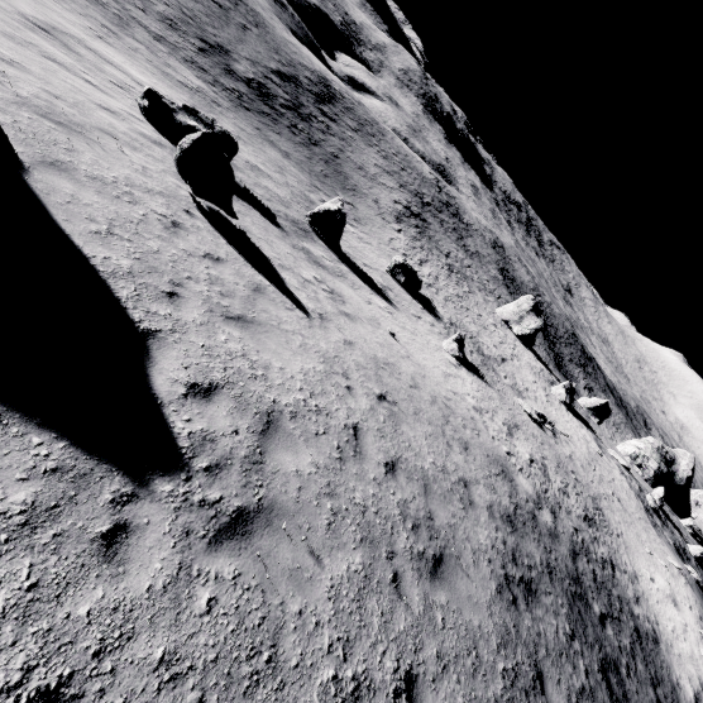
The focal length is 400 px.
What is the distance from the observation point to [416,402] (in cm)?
1197

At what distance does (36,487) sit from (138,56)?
25839 mm

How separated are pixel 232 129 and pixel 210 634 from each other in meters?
29.0

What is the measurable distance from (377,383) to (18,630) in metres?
8.41

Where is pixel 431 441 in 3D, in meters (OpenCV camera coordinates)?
(2.16, 2.42, 10.65)

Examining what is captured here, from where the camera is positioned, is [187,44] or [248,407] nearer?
[248,407]

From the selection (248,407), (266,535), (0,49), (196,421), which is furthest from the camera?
(0,49)

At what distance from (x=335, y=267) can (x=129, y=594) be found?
1655 cm

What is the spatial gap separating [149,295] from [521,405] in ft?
81.9

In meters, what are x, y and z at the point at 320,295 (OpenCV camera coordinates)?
(-0.96, -1.79, 13.04)

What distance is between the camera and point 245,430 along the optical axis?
19.3 feet

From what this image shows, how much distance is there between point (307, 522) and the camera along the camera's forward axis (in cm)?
558

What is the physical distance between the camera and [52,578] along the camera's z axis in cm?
331

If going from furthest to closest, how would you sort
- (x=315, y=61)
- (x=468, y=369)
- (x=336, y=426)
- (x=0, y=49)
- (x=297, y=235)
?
(x=315, y=61) > (x=468, y=369) > (x=297, y=235) > (x=0, y=49) > (x=336, y=426)

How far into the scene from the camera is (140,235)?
7524mm

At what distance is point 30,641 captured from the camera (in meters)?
2.99

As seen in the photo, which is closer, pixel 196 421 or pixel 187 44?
pixel 196 421

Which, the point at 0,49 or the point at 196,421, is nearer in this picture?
the point at 196,421

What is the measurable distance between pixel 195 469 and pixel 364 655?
3090 mm

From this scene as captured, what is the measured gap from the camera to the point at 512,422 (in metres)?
21.0

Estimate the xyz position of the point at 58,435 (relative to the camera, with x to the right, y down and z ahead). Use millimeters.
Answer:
(-2872, 832, 4081)

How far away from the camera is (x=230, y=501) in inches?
194

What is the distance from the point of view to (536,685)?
23.6ft
